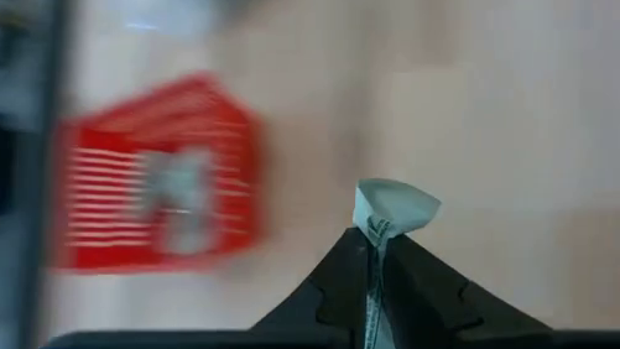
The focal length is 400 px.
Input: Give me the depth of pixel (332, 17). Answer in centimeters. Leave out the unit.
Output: 25.4
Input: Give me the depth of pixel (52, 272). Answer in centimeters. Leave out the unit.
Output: 39.2
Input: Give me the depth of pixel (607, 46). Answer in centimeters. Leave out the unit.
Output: 17.1
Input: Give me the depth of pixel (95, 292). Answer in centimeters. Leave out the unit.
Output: 35.1
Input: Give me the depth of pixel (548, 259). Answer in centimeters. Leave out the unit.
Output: 17.3
